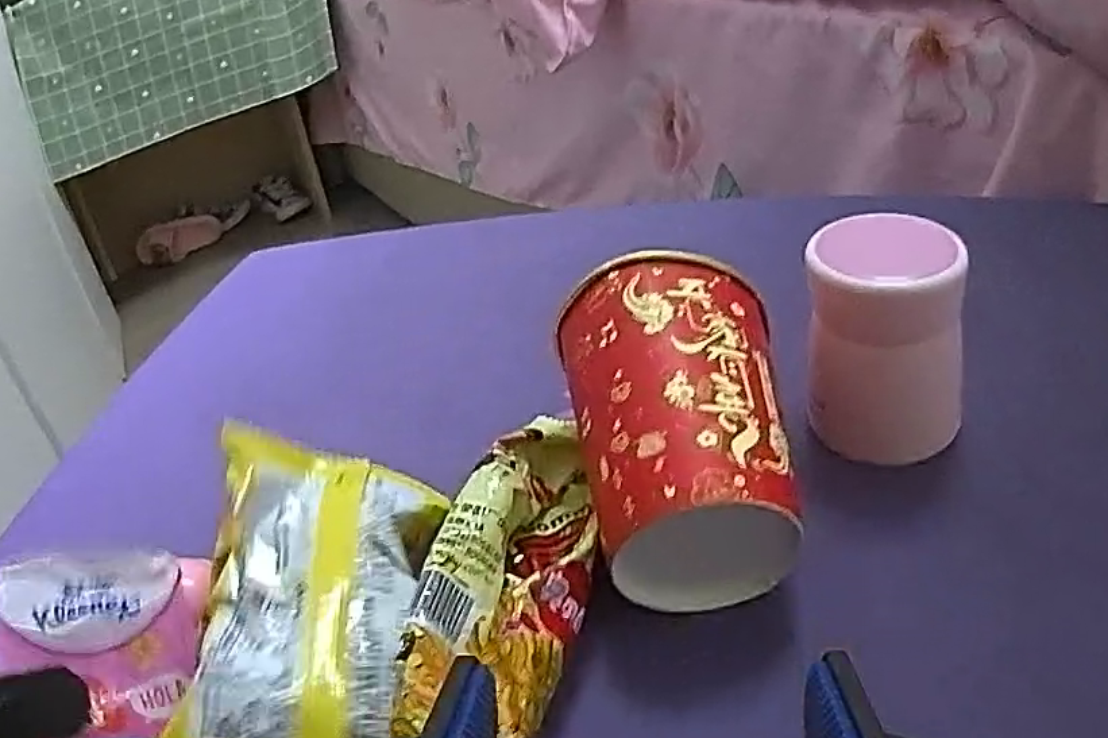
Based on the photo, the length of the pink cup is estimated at 8.1 cm.
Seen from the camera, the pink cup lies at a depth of 23.5 cm.
